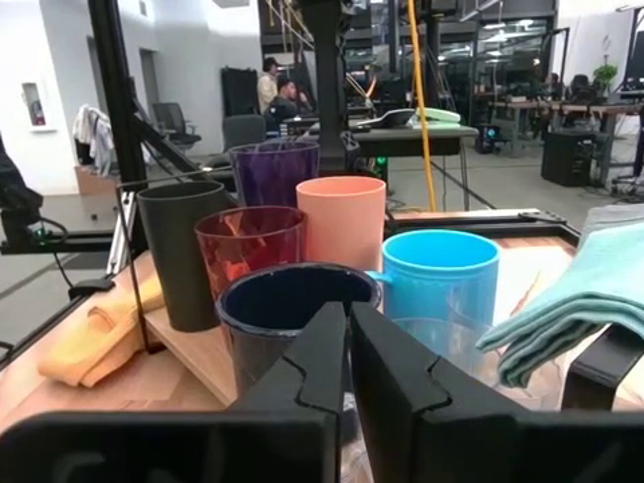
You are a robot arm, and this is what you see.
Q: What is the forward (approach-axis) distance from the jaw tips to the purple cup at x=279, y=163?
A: 30.6 cm
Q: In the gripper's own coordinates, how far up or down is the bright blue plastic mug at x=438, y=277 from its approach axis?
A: down 6.7 cm
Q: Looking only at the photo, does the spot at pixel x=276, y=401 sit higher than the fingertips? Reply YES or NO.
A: NO
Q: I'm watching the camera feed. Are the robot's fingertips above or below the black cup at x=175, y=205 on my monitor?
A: below
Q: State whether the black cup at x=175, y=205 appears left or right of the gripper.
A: left
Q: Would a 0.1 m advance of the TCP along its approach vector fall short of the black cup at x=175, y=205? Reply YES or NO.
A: YES
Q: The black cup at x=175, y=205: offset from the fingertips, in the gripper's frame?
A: left 12.7 cm, down 4.3 cm, forward 26.0 cm
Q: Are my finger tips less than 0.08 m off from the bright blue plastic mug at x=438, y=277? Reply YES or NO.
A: NO
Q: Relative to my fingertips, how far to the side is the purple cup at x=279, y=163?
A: left 4.1 cm
